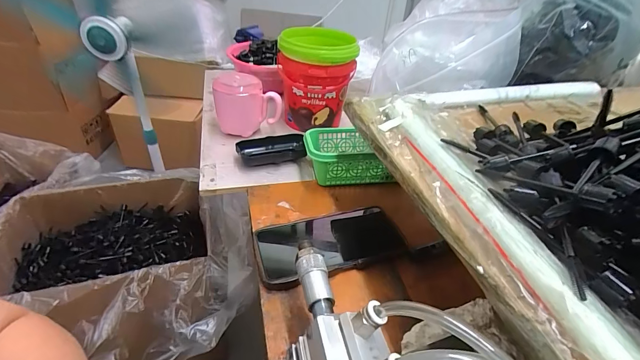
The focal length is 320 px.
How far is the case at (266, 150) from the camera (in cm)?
51.0
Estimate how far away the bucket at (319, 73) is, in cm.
58.4
